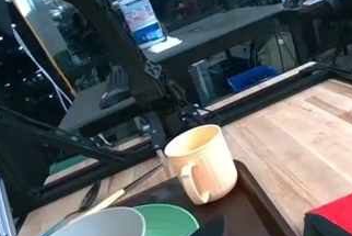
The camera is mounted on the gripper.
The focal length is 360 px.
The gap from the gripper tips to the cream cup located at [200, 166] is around 374 millimeters.
